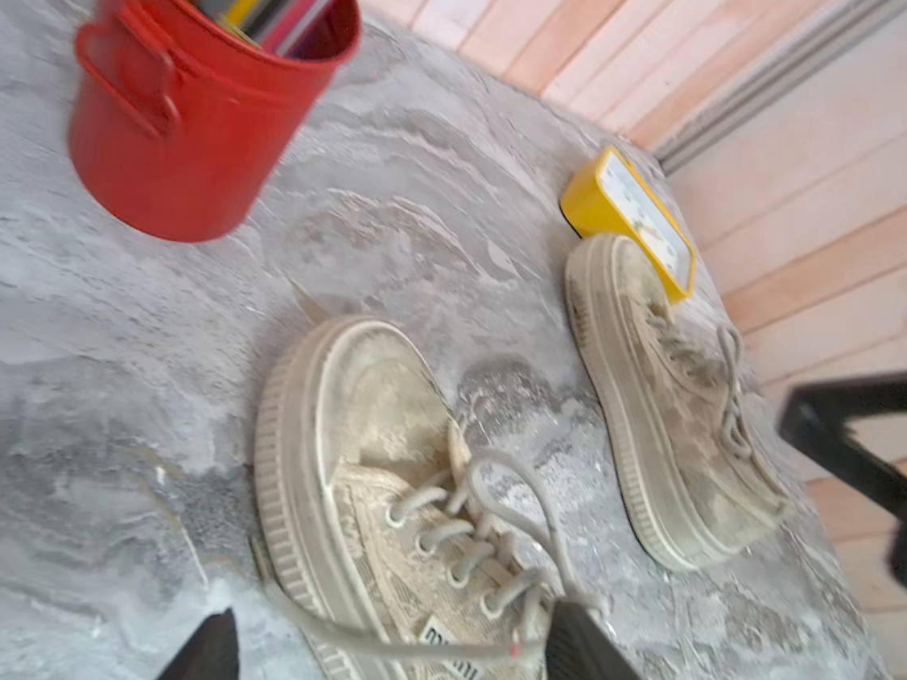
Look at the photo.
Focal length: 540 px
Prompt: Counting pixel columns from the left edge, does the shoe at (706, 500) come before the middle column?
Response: no

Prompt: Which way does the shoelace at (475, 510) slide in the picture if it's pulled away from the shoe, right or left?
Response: left

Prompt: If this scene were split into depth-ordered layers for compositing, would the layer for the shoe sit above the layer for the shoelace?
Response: no

